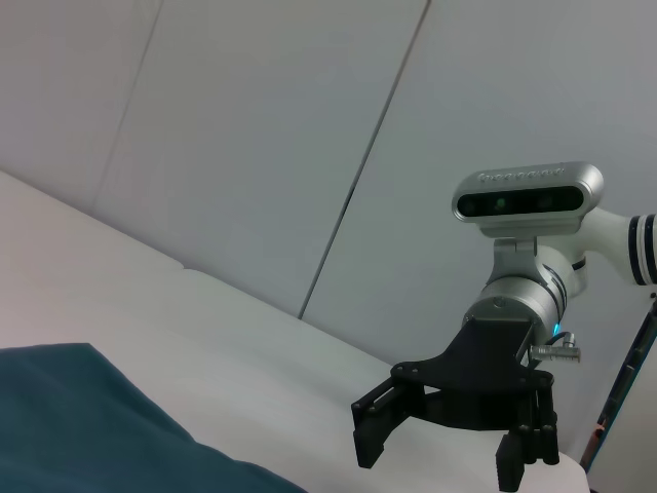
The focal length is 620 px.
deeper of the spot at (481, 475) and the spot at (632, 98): spot at (632, 98)
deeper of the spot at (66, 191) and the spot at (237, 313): spot at (66, 191)
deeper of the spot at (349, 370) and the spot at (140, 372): spot at (349, 370)
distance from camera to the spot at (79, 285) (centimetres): 68.6
